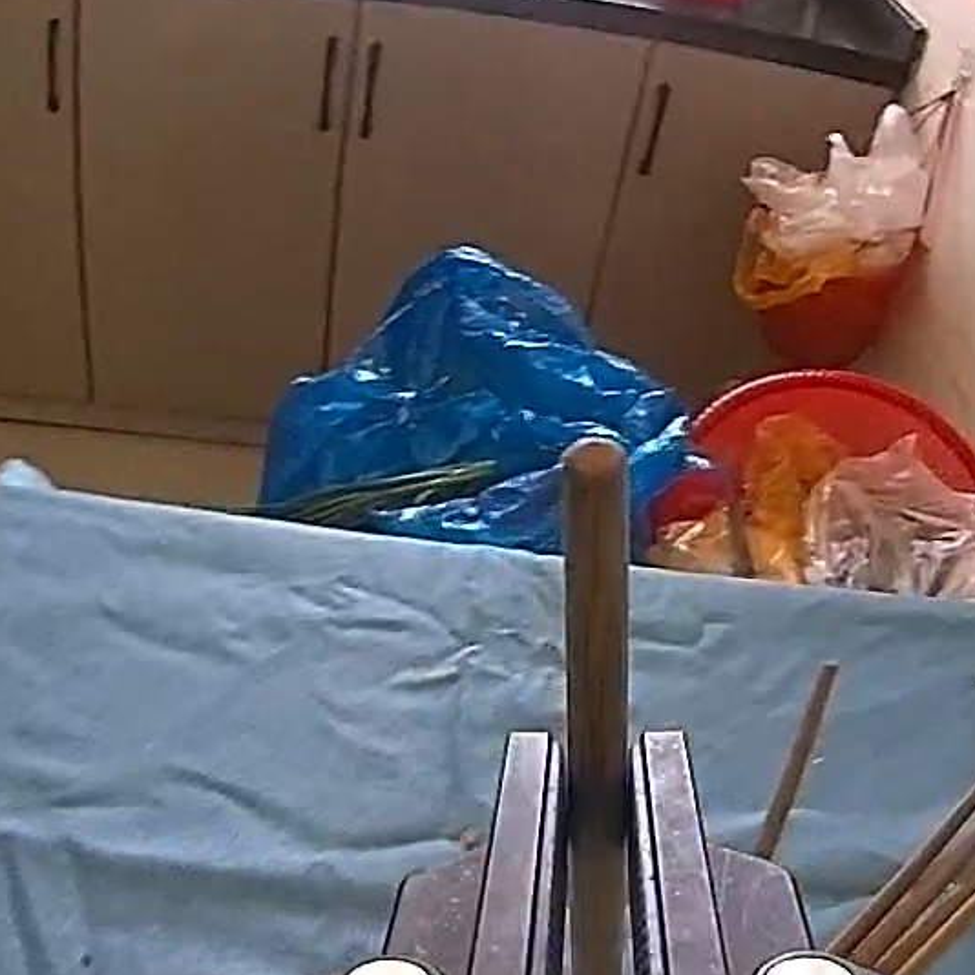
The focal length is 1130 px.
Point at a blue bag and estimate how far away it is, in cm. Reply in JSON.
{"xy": [461, 389], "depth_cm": 95.3}
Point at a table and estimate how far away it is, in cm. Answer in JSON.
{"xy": [167, 720], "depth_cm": 49.6}
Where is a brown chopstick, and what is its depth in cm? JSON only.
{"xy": [594, 610], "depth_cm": 12.1}
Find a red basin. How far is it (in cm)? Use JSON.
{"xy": [842, 426], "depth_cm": 104.1}
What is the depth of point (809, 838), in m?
0.526
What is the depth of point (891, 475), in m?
1.017
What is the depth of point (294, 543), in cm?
60.2
